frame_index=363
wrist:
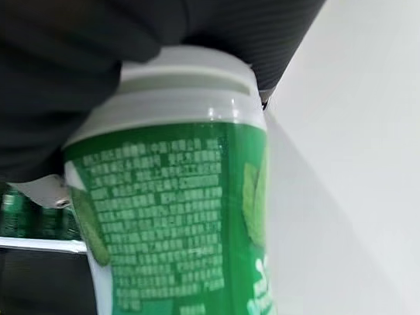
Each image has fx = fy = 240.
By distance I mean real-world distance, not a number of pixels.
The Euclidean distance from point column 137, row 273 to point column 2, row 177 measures 50 mm.
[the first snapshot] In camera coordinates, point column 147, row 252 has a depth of 63 mm.
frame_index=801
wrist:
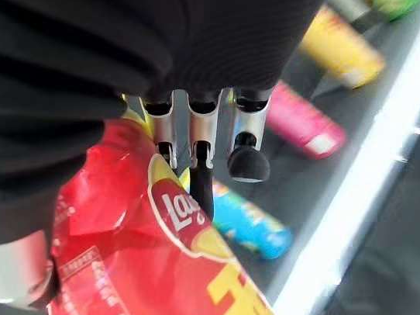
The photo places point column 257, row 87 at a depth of 92 mm.
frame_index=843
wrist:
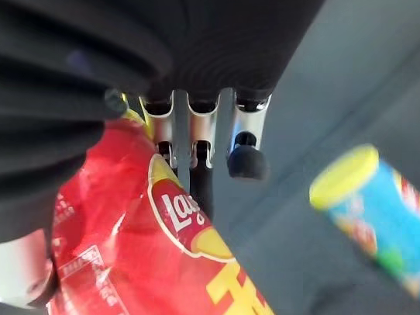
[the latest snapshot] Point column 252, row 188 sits 436 mm from the camera.
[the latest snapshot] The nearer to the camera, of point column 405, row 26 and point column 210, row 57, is point column 210, row 57.
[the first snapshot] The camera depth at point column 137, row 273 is 63 mm.
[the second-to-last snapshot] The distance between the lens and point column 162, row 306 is 73 mm.
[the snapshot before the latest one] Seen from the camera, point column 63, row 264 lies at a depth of 83 mm.
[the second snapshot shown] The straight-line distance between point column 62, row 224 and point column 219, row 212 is 276 mm.
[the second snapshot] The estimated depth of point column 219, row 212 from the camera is 351 mm.
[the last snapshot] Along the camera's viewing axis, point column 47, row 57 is 43 mm out.
